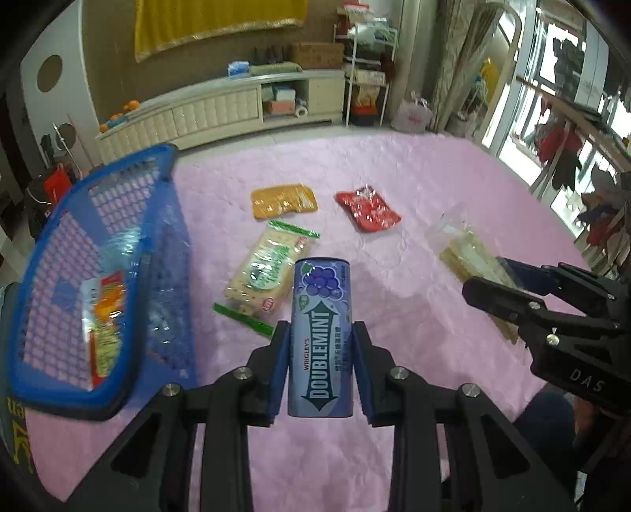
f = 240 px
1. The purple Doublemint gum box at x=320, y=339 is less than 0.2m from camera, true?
Yes.
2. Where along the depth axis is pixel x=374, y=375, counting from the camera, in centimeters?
Pixel x=374, y=375 sits about 7.6cm away.
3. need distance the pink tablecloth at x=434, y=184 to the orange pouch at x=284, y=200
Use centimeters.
I'd say 26.6cm.
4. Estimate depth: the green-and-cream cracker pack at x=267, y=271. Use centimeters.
Somewhere near 24.1cm.
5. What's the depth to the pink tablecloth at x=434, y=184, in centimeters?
It's about 38.1cm away.
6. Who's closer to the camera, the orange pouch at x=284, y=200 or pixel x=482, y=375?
Looks like pixel x=482, y=375.
